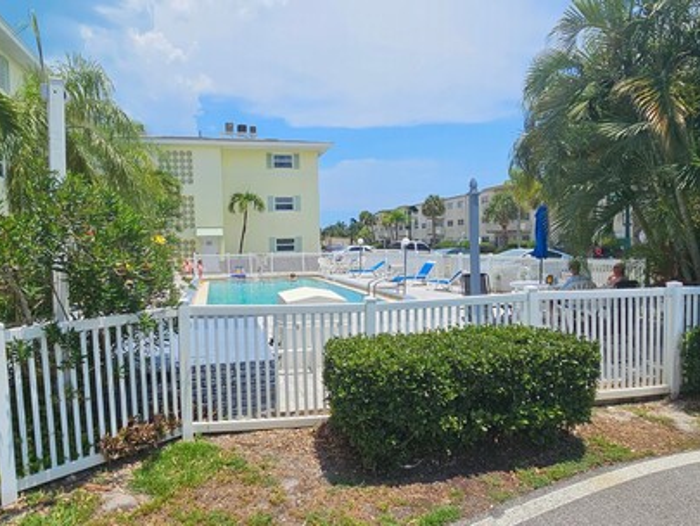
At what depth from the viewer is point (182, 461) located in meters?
4.13

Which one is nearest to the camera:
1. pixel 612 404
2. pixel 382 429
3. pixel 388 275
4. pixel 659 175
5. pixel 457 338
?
pixel 382 429

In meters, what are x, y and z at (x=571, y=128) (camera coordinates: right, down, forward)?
(3.16, -1.93, 7.68)

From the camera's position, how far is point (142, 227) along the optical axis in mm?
4261

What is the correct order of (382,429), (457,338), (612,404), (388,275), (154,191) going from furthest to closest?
(388,275), (154,191), (612,404), (457,338), (382,429)

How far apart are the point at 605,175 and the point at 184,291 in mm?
5920

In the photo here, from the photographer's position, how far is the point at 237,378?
4.75 metres

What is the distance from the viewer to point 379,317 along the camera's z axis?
5140mm

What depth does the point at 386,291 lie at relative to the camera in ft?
55.4

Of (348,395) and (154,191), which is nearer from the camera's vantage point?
(348,395)

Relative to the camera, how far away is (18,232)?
3.64m

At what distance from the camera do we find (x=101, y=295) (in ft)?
13.3

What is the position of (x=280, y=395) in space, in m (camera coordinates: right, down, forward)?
(-0.70, 1.32, 5.05)

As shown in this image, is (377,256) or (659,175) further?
(377,256)

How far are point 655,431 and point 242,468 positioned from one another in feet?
12.8

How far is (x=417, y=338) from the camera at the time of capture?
184 inches

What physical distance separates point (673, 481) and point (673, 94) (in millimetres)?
4754

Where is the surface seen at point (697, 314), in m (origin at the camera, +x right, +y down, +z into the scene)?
(3.87, 0.57, 6.09)

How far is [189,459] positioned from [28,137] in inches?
208

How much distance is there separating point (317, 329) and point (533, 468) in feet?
7.12

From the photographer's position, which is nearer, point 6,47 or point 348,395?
point 348,395

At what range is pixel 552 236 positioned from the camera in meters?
8.79

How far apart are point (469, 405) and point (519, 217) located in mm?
64413
